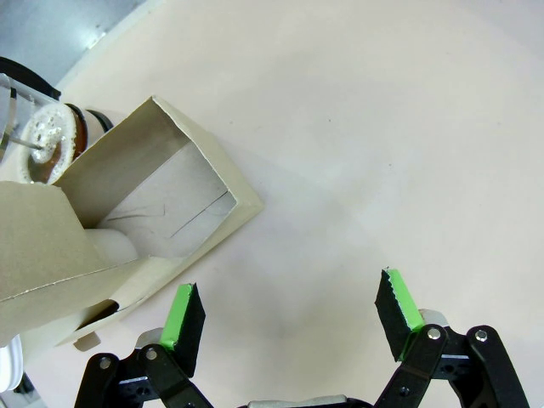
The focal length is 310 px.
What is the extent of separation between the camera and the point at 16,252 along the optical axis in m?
0.099

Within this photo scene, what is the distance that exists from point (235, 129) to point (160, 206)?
0.092 meters

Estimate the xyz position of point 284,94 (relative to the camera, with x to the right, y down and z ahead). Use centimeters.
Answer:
(1.0, -9.5, 24.5)

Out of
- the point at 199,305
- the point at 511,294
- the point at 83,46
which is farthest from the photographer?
the point at 83,46

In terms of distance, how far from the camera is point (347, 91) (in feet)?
0.778

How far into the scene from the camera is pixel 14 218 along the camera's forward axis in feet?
0.363

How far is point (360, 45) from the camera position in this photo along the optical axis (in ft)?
0.779

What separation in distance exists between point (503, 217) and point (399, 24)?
0.196 m

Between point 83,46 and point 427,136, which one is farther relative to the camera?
point 83,46

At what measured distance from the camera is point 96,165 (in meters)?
0.186

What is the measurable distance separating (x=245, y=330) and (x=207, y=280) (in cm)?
5.2

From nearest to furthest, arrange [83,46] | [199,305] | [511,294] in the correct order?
[199,305] < [511,294] < [83,46]

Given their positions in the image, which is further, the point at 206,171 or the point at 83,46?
the point at 83,46

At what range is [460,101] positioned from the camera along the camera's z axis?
0.728 feet

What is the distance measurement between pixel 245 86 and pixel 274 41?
0.052 metres

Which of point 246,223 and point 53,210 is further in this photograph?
point 246,223

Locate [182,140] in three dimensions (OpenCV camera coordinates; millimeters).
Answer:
(-75, -57, 246)

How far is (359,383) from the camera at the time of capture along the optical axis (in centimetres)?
22.2

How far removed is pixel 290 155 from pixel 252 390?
0.201 m

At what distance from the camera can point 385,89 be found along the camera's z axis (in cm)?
23.3

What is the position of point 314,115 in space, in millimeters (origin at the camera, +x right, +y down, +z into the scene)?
(34, -75, 240)

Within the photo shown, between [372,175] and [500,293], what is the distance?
157 mm

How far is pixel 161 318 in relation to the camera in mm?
249
